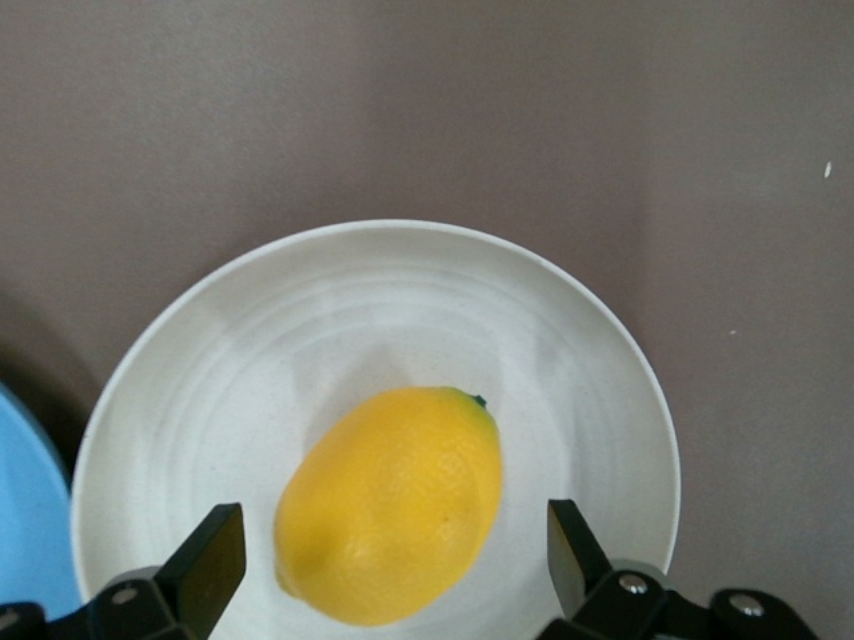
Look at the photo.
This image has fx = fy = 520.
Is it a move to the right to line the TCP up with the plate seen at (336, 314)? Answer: no
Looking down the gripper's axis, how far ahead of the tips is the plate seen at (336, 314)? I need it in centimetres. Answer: 2.9 centimetres
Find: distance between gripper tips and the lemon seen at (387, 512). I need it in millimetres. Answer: 15 millimetres
